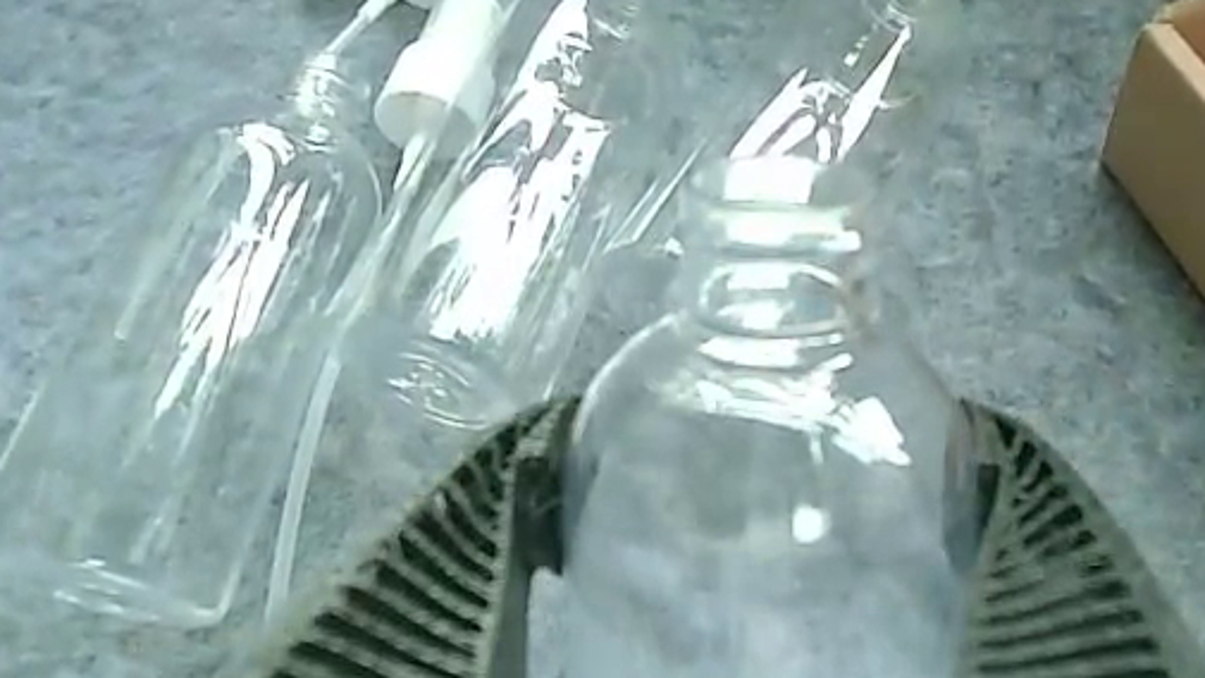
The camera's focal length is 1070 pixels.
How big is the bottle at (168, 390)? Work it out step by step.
Physical size ~ 12.5 cm
Opposite edges: (81, 602), (301, 70)
Size in pixels = sqrt((301 - 81)**2 + (602 - 70)**2) = 576 px
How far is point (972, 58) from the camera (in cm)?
25.3
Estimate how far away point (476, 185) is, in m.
0.239
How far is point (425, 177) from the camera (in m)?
0.241
